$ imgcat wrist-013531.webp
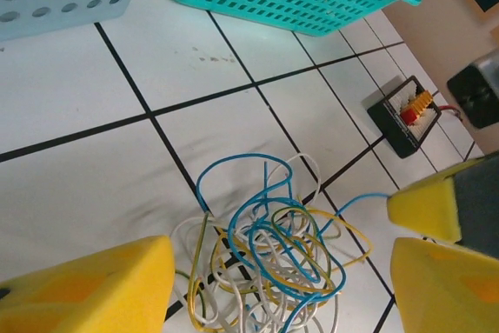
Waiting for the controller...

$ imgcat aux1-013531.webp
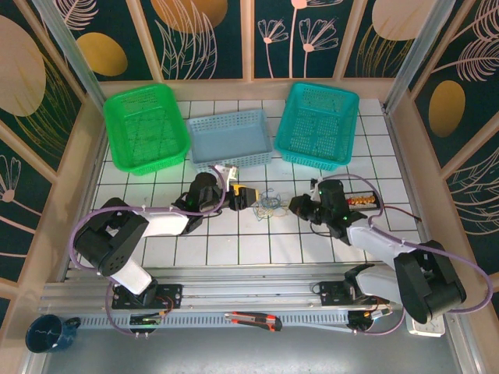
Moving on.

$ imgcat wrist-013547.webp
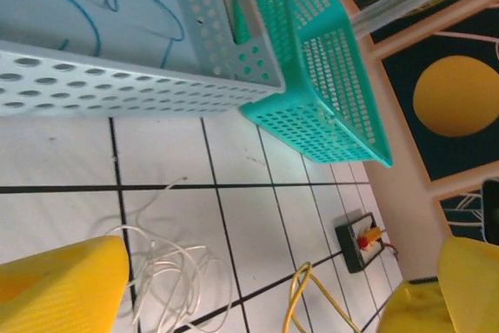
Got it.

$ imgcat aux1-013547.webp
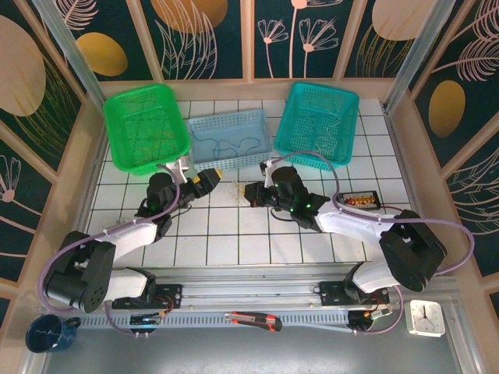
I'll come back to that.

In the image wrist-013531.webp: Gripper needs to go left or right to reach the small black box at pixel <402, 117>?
Right.

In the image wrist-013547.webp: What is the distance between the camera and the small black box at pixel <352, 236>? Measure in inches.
19.5 in.

